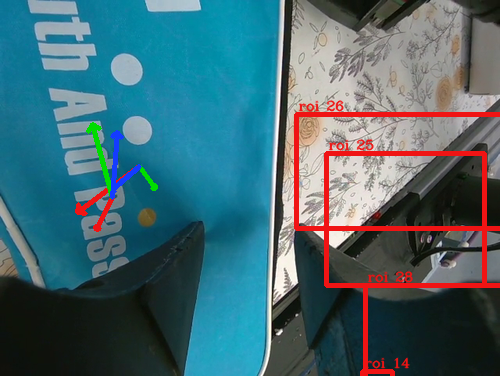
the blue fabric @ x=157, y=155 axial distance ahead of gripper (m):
0.016
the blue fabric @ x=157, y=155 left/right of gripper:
left
